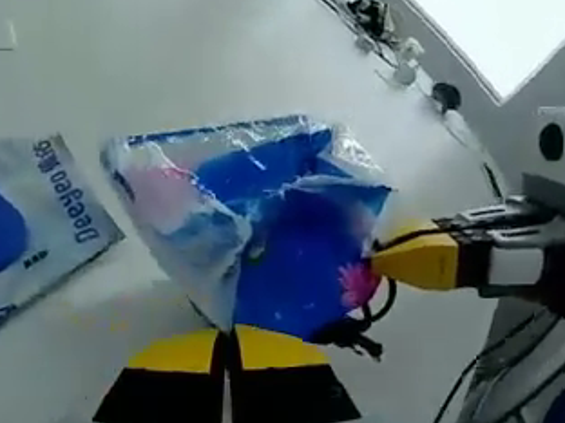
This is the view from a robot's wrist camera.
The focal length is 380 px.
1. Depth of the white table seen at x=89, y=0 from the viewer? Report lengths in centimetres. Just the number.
36.9
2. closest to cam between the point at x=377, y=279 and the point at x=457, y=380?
point at x=377, y=279
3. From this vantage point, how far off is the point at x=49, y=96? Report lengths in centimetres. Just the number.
27.0
